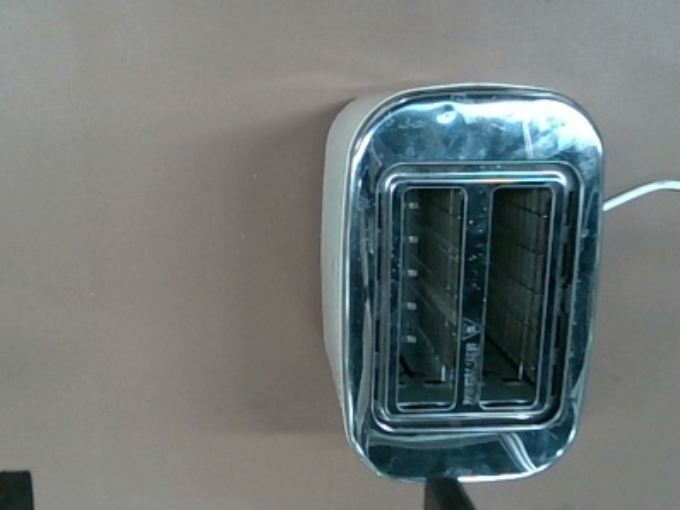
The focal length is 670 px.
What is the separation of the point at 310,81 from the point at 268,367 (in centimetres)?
25.2

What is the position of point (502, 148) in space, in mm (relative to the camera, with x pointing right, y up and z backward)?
(92, 61, -386)

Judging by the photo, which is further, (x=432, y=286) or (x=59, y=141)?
(x=59, y=141)

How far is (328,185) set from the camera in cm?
52.1

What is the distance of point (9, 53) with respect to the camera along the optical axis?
1.673 feet

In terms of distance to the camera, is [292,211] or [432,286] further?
[292,211]

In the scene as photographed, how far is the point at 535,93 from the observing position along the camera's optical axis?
0.387 m

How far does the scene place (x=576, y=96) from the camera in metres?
0.570

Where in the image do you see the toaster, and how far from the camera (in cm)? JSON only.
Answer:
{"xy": [466, 281], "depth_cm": 40.7}

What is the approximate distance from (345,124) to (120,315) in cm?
26.3

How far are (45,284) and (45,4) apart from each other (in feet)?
0.763

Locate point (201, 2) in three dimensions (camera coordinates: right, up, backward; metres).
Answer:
(-0.111, 0.202, -0.519)

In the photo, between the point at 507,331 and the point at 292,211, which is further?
the point at 292,211

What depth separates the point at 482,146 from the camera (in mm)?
384

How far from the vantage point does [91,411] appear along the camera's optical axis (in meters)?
0.584

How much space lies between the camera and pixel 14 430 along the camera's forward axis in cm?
58.0

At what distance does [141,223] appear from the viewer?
1.811 ft

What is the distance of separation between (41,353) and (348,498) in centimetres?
31.4
